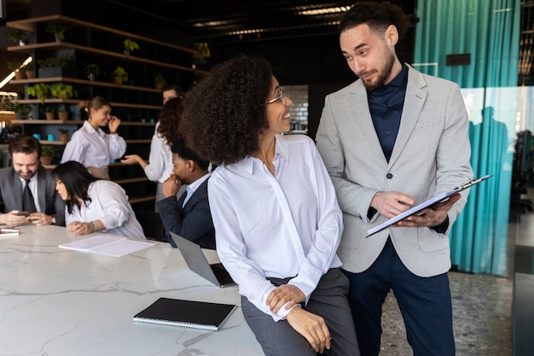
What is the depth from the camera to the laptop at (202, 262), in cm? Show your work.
Edges: (170, 233), (235, 284)
Actual span across the view: about 33.0 cm
Apparent span = sqrt((235 - 170)^2 + (284 - 233)^2) = 83 px
Focal length: about 460 px
Distance = focal length * actual span / apparent span = 460 * 33.0 / 83 = 182.9 cm
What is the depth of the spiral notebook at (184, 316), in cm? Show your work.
Edges: (133, 320), (236, 306)
Actual span across the view: about 33.0 cm
Apparent span = sqrt((236 - 133)^2 + (320 - 306)^2) = 104 px
Distance = focal length * actual span / apparent span = 460 * 33.0 / 104 = 146.0 cm
